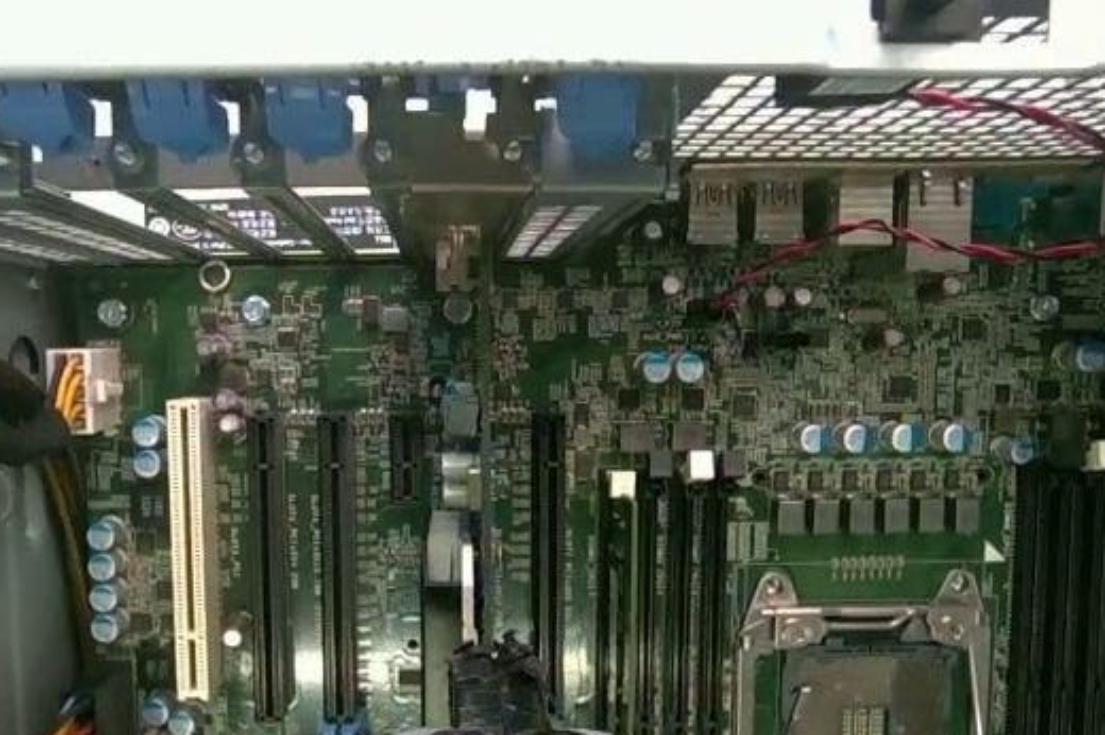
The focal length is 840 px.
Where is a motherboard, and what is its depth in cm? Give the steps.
Location: (693, 481)
Edges: (87, 477), (1018, 538)
Apparent size = sqrt((1018 - 87)**2 + (538 - 477)**2) = 933 px
Real size ~ 27.6 cm
Depth = focal length * real size / apparent size = 840 * 27.6 / 933 = 24.8 cm
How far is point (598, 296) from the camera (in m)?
0.24
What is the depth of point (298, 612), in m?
0.25
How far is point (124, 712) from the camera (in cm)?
23.9
